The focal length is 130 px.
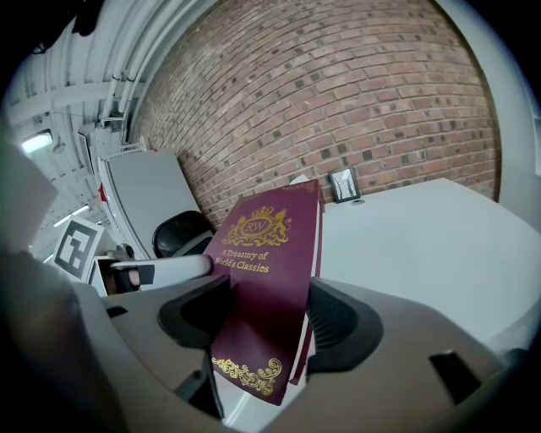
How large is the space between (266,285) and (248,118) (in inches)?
29.11

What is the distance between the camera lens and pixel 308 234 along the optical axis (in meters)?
0.101

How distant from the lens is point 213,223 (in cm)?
105.2

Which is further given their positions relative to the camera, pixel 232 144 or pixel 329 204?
pixel 232 144

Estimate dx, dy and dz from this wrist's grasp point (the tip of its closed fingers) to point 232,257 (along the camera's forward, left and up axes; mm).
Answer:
(8, 29, 12)

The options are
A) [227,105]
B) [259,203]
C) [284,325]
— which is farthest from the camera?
[227,105]

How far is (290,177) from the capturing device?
0.630 metres

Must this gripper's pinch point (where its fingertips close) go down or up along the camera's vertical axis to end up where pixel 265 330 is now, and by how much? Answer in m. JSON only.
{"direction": "down", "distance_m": 0.028}

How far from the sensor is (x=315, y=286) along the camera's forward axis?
2.84 inches

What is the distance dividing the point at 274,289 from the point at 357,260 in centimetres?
25.2

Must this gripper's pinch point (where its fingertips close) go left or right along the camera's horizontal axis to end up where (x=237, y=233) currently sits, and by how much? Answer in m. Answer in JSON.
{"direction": "left", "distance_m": 0.026}

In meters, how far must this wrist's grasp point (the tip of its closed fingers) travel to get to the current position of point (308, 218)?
0.064

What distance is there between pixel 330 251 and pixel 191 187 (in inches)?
43.88

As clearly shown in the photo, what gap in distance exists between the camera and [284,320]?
0.233 feet

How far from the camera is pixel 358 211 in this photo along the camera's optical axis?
41.0 cm

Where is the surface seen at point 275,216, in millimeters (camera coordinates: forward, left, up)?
(122, -6, -3)

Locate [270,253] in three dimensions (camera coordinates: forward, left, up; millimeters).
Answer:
(104, -1, -33)

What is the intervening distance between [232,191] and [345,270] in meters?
0.754

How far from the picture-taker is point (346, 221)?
0.393m

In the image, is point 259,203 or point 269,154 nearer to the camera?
point 259,203

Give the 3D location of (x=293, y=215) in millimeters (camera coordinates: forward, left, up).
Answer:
(115, -22, -1)

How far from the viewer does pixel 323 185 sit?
22.88 inches

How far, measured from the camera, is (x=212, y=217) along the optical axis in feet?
3.345

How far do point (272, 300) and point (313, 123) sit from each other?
25.04 inches

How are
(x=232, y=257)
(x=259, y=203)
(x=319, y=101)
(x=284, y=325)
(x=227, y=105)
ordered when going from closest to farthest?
(x=284, y=325) < (x=232, y=257) < (x=259, y=203) < (x=319, y=101) < (x=227, y=105)

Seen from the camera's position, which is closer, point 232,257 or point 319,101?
point 232,257

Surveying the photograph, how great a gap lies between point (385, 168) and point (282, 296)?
65.9cm
